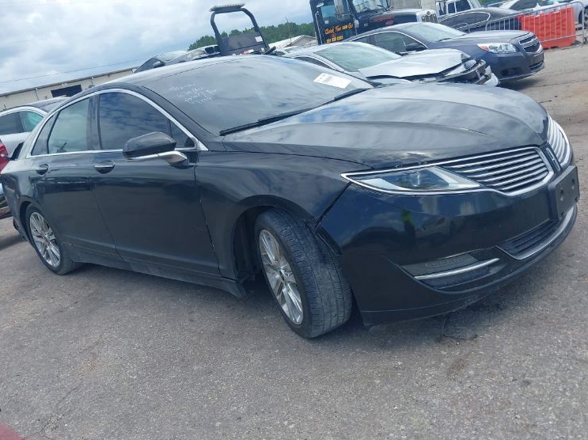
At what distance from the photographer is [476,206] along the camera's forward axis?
291 cm

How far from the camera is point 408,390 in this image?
2.87 meters

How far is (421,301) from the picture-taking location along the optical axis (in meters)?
3.03

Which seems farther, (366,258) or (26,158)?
(26,158)

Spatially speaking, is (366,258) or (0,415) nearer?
(366,258)

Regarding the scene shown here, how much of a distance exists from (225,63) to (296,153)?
5.68 feet

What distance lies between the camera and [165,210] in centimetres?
405

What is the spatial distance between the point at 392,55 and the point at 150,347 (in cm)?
701

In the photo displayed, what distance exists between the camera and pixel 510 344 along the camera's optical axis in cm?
302

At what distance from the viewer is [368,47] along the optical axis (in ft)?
32.6

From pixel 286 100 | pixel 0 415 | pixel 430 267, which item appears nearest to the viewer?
pixel 430 267

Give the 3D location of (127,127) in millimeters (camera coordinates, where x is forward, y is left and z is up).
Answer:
(4417, 1216, 671)

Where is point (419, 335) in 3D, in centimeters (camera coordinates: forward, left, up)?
(332, -68, -63)

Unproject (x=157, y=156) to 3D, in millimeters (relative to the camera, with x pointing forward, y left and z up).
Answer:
(3847, 867, 404)

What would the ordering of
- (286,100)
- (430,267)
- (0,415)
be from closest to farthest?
(430,267) → (0,415) → (286,100)

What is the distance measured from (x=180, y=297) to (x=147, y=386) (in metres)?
1.27

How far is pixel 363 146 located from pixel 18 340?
10.4 ft

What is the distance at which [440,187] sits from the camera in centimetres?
292

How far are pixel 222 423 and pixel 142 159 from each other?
185 centimetres

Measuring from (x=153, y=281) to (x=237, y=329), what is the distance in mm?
1617

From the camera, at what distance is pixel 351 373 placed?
313 cm

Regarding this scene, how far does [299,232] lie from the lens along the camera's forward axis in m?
3.25

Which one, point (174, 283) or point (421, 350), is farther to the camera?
point (174, 283)
